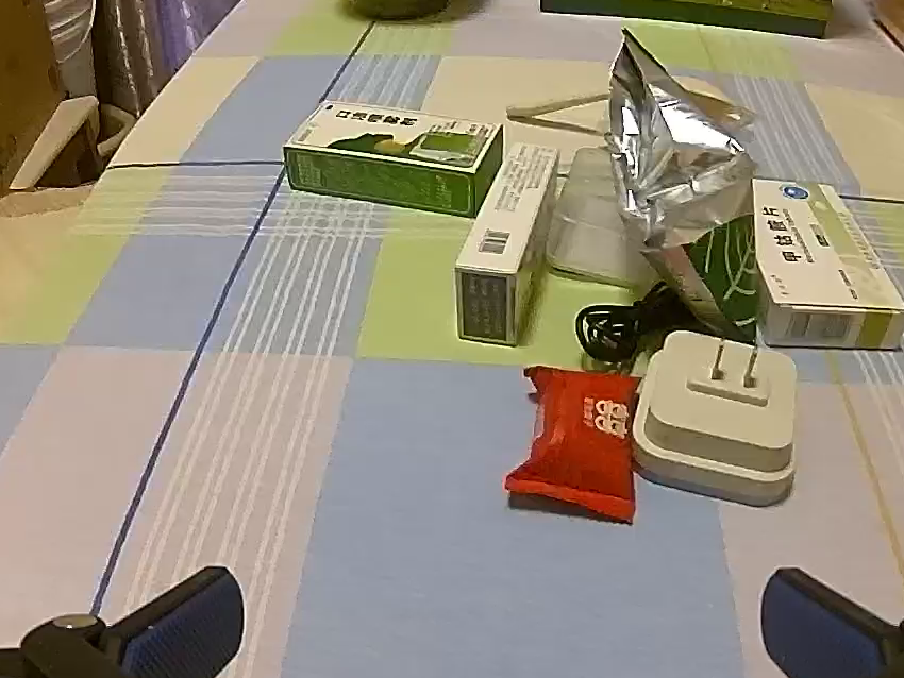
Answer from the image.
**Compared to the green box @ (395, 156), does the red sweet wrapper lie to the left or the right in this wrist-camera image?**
Right.

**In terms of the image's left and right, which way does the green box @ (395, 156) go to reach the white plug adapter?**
Right.

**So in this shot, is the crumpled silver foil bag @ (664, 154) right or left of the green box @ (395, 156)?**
Right.

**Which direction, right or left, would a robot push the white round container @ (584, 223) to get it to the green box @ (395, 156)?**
Left.

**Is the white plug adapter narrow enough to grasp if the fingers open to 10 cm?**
Yes.

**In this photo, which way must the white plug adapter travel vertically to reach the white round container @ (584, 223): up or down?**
Up.

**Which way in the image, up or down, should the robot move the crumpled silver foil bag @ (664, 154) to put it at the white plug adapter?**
Down.

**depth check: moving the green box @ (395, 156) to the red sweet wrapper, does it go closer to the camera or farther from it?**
Closer.

